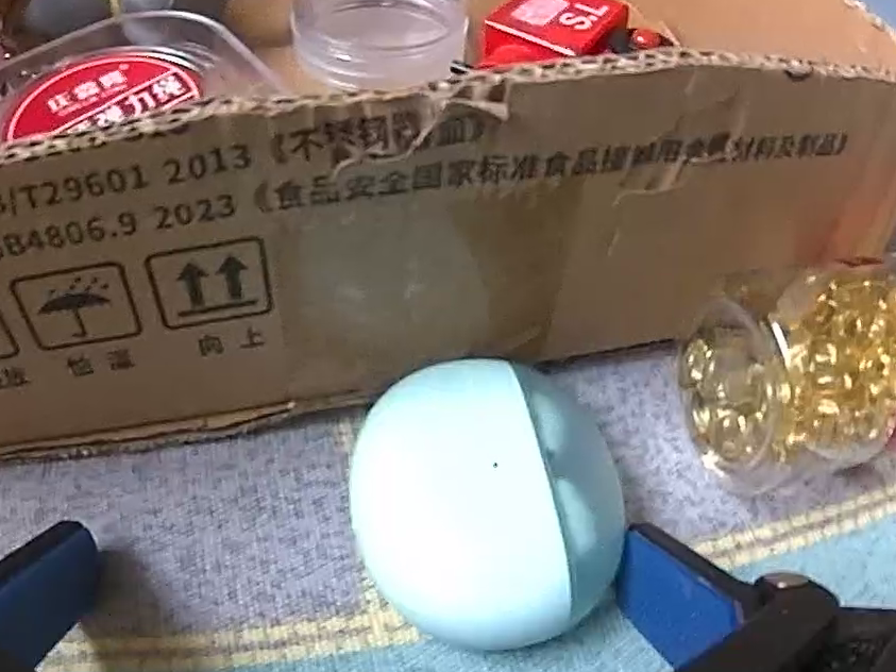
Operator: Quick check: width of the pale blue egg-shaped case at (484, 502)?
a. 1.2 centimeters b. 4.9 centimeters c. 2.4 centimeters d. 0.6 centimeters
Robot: b. 4.9 centimeters
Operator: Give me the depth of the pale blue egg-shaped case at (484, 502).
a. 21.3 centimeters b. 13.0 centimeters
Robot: b. 13.0 centimeters
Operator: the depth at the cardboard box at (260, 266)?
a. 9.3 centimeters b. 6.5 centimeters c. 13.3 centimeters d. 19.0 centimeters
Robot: c. 13.3 centimeters
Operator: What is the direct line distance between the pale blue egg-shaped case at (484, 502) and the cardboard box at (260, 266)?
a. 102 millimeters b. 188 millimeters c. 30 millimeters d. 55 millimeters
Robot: d. 55 millimeters
